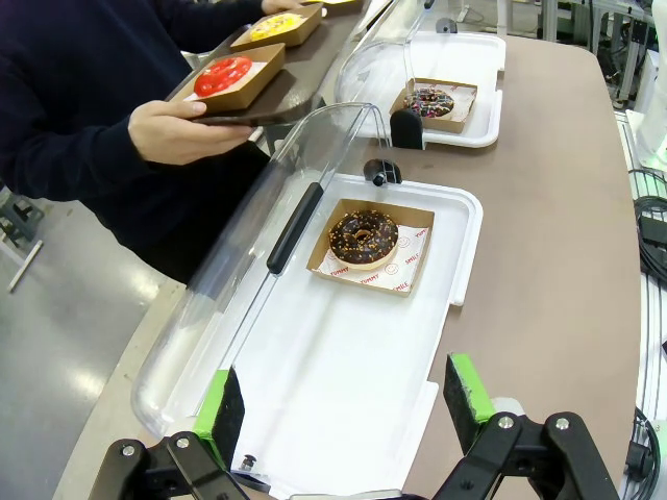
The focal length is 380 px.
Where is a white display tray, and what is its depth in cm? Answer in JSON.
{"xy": [331, 358], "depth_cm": 43.8}
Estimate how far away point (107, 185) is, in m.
0.370
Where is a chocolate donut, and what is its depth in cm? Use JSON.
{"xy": [365, 236], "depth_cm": 49.6}
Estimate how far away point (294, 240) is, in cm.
31.0
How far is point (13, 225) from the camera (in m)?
2.445
